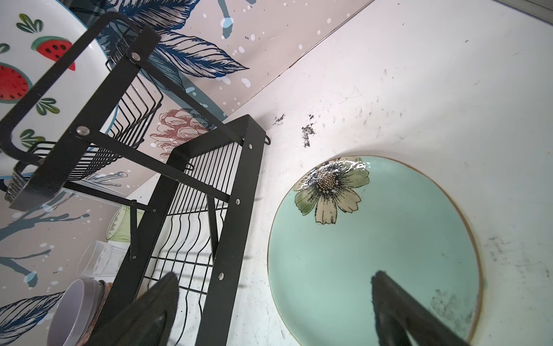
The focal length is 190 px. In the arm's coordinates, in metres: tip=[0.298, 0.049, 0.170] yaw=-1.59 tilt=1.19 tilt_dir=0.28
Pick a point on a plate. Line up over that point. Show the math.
Plate: pixel (365, 216)
Going straight down, the gripper lands at: (362, 299)
Offset right in the image ≈ 0.025 m
Offset up in the image ≈ 0.073 m
Image right, in the arm's axes = (cos(yaw), sin(yaw)) = (cos(-1.59), sin(-1.59)) = (-0.019, -1.000)
Image up, in the arm's axes = (-sin(yaw), cos(yaw)) = (1.000, -0.019)
Move = offset right × image right + offset up × image up = 0.025 × (-0.019, -1.000) + 0.073 × (1.000, -0.019) = (0.073, -0.026) m
Target = tip + move = (0.298, 0.049) + (0.073, -0.026) = (0.371, 0.023) m
Distance to move = √(0.073² + (-0.026)²) = 0.077 m
Lined up before moving (within 0.02 m)? 0.077 ≥ 0.02, so no
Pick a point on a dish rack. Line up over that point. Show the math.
Dish rack: pixel (204, 191)
Going straight down, the gripper lands at: (362, 299)
Offset right in the image ≈ -0.142 m
Offset up in the image ≈ 0.113 m
Image right, in the arm's axes = (cos(yaw), sin(yaw)) = (cos(-1.59), sin(-1.59)) = (-0.019, -1.000)
Image up, in the arm's axes = (-sin(yaw), cos(yaw)) = (1.000, -0.019)
Move = offset right × image right + offset up × image up = -0.142 × (-0.019, -1.000) + 0.113 × (1.000, -0.019) = (0.116, 0.140) m
Target = tip + move = (0.298, 0.049) + (0.116, 0.140) = (0.414, 0.189) m
Distance to move = √(0.116² + 0.140²) = 0.182 m
Lined up before moving (within 0.02 m)? 0.182 ≥ 0.02, so no
